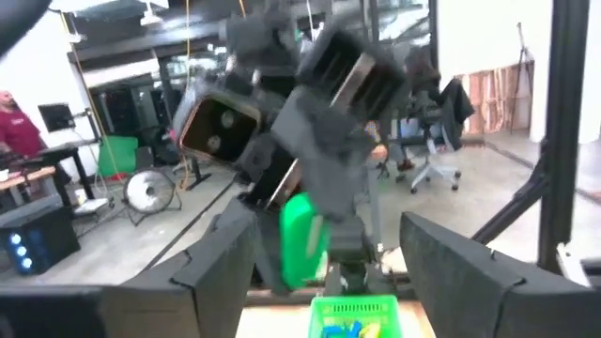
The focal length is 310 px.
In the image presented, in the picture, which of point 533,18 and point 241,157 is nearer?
point 241,157

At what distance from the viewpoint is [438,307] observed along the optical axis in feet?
0.269

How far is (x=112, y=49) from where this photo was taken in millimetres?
4681

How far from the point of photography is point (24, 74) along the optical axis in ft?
11.985

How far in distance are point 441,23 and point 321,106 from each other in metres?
5.154

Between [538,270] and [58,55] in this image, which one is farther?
[58,55]

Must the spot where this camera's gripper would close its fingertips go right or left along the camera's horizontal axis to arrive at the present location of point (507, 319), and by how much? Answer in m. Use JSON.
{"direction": "right", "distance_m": 0.030}

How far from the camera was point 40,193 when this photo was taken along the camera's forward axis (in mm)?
3164

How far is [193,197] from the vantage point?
4.061 meters

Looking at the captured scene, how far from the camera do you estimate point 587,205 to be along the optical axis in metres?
2.402

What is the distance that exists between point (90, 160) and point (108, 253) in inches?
77.22

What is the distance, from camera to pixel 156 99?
4926 mm

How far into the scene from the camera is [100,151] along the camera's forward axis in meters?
4.719

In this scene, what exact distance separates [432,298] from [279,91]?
0.201m

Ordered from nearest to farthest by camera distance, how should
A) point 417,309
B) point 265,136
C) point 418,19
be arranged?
point 265,136, point 417,309, point 418,19

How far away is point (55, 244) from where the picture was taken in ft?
9.147

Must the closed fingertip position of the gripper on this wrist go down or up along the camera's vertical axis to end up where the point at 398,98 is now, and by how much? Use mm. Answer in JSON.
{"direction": "up", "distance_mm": 63}

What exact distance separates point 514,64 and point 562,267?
4943mm

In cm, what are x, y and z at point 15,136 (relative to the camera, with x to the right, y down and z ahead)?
(-305.9, -37.7, 320.9)

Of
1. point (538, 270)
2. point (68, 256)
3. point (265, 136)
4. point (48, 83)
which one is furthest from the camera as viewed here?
point (48, 83)

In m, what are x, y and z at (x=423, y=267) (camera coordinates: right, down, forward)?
(0.036, 0.028, 0.089)

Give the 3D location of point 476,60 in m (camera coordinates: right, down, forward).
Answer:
(2.560, -1.637, 4.430)

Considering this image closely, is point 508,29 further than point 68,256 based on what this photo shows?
Yes

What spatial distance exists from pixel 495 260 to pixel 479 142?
522.2cm

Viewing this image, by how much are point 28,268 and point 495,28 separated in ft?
19.913

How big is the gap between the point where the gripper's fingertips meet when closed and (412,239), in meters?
0.028

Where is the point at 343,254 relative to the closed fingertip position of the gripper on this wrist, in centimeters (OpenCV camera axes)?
(6.8, 14.1, 47.5)
